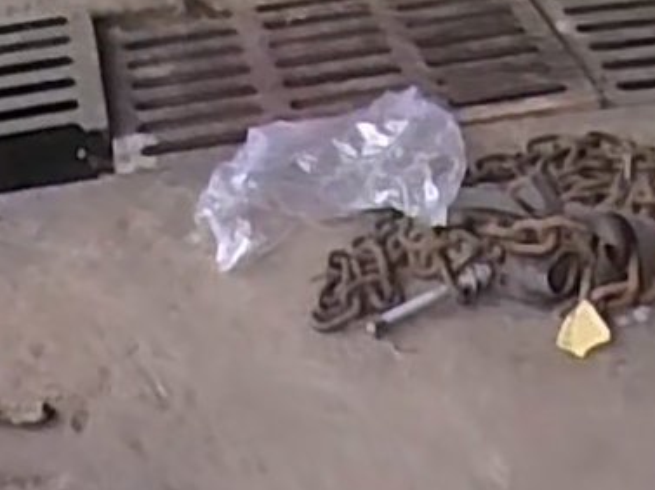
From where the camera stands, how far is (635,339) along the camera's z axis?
1220 mm

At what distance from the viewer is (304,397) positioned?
1160mm

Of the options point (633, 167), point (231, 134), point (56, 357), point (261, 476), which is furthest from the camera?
point (231, 134)

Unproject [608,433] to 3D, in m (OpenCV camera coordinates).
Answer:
(0.248, 0.166, 1.109)

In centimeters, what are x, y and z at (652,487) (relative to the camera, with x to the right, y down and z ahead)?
(27.3, 20.4, 105.8)

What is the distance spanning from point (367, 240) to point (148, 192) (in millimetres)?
290

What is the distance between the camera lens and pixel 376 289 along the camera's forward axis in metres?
1.26

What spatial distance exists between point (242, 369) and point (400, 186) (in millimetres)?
264

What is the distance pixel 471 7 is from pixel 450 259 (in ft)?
2.04

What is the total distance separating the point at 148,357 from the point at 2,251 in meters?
0.24

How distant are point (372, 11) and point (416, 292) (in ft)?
2.11

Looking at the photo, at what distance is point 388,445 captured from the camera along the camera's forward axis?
1.11 m

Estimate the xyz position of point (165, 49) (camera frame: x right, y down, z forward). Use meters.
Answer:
(-0.222, -0.269, 1.739)

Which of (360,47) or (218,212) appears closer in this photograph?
(218,212)

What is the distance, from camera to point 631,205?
1.32 meters

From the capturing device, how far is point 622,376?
1176 millimetres

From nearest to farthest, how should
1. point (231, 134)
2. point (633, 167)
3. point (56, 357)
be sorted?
1. point (56, 357)
2. point (633, 167)
3. point (231, 134)

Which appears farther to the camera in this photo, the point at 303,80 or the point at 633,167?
the point at 303,80

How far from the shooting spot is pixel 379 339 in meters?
1.22

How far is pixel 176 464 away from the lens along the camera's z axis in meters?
1.11

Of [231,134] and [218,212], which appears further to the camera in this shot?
[231,134]

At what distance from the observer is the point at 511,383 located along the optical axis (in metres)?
1.16

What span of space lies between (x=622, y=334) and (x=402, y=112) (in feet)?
1.30
